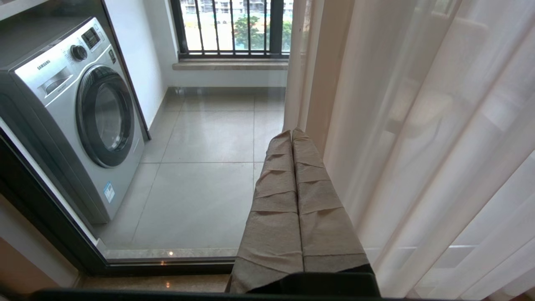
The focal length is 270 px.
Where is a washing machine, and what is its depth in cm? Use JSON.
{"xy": [69, 113], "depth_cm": 98.0}
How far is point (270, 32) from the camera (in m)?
1.970
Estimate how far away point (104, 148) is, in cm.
117.0
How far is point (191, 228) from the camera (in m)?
1.318
